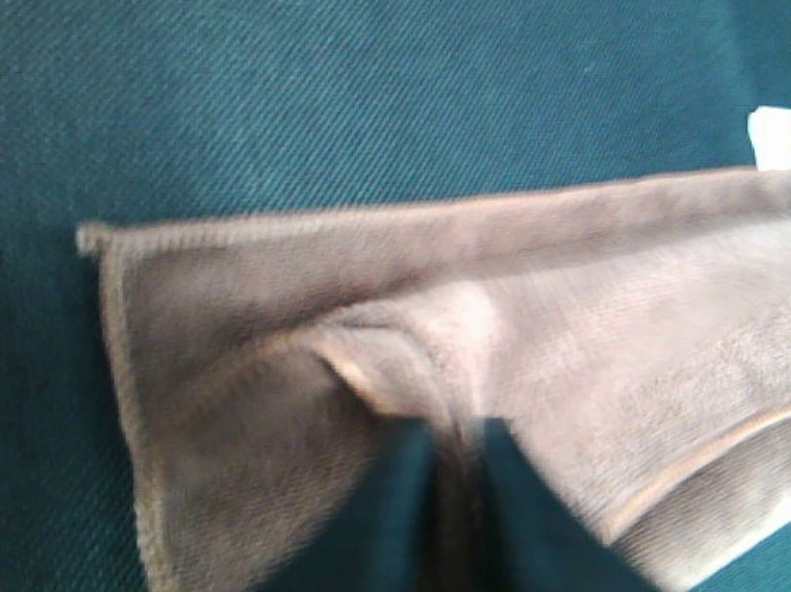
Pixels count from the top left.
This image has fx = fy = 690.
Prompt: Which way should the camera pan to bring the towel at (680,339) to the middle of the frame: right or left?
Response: right

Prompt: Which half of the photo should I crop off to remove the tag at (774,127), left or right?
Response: right

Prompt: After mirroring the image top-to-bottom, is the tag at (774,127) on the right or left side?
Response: right

